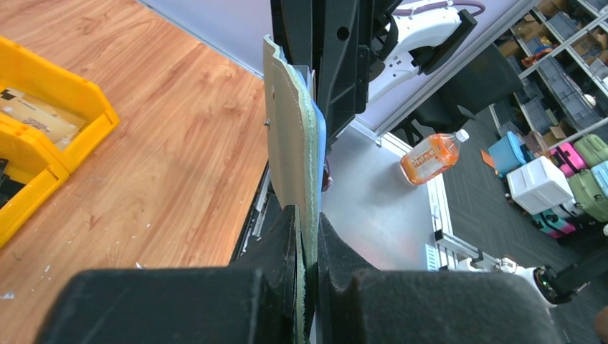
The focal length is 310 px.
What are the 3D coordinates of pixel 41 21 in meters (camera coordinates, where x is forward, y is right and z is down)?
(0.547, -0.479, -0.274)

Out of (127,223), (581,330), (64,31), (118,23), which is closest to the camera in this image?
(127,223)

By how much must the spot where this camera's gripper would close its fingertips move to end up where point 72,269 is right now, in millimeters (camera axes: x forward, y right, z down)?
(242, -302, 102)

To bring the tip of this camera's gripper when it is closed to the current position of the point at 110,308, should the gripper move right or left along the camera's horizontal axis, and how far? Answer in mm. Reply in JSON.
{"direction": "left", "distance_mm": 20}

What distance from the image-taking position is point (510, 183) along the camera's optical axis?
351.7 cm

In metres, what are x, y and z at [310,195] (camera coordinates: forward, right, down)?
(0.106, 0.000, 0.007)

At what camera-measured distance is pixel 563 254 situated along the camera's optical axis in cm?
353.6

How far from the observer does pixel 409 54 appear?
0.525m

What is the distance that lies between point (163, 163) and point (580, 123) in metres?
4.687

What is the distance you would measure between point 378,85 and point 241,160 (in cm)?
30.3

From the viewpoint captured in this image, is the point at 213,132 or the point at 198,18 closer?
the point at 213,132

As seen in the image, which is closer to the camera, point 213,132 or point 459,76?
point 213,132

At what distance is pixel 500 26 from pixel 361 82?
2.144ft

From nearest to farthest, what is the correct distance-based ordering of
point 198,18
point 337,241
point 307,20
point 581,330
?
point 337,241 → point 307,20 → point 198,18 → point 581,330

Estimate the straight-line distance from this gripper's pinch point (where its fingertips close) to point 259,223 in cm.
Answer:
44.4

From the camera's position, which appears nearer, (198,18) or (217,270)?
(217,270)

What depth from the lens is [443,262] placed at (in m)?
0.819

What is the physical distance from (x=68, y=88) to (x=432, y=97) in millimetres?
2427

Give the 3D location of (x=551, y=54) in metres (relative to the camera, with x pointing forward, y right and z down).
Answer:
(4.321, 3.423, -1.702)

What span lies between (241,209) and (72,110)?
1.025ft

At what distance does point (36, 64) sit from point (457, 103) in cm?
246.0

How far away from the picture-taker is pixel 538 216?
11.463 ft

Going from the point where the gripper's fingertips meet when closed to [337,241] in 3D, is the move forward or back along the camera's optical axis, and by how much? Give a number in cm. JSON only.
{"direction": "back", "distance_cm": 4.8}

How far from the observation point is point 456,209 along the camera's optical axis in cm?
273.1

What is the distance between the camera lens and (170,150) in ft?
1.818

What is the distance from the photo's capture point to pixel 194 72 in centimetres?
68.7

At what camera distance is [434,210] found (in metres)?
0.927
